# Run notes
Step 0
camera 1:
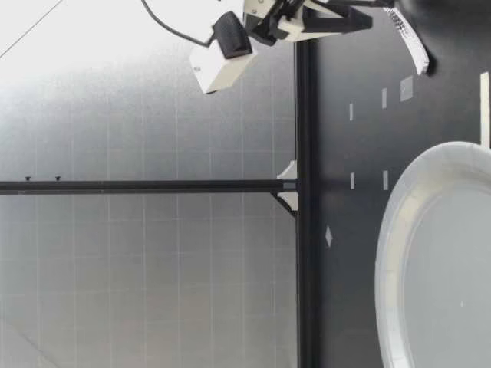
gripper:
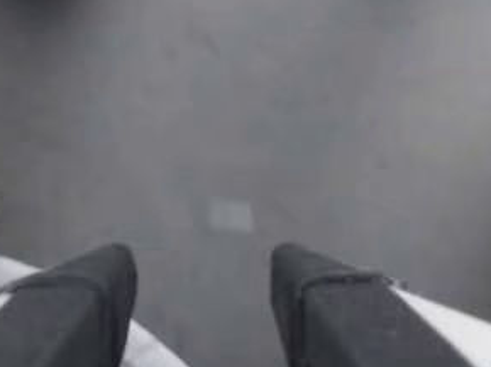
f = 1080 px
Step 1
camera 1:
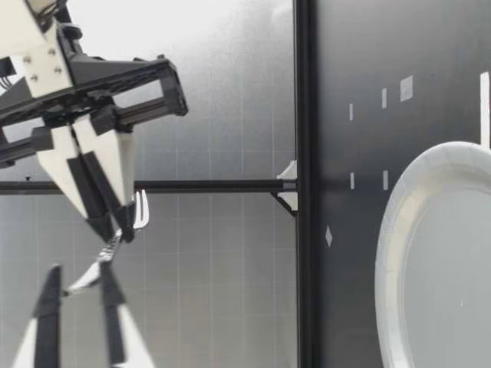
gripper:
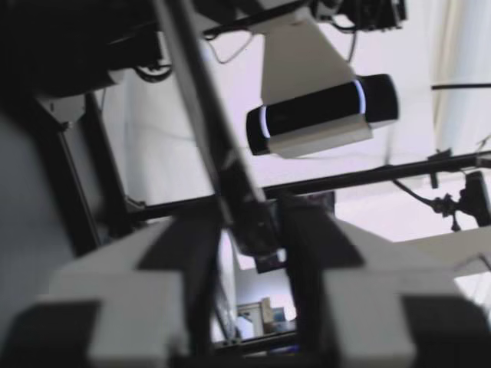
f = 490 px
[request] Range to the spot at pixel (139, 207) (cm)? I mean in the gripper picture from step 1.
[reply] It's roughly 86.6 centimetres from the lens.
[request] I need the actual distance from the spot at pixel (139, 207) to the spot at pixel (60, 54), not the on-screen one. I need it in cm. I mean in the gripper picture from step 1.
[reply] Straight line: 38.2 centimetres.
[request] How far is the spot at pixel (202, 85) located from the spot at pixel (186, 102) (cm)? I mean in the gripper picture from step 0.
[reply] Roughly 1.7 centimetres in a straight line.
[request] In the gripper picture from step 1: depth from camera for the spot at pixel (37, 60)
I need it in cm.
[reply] Around 53.2 centimetres.
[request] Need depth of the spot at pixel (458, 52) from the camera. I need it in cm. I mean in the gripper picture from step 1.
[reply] Maybe 124.8 centimetres.
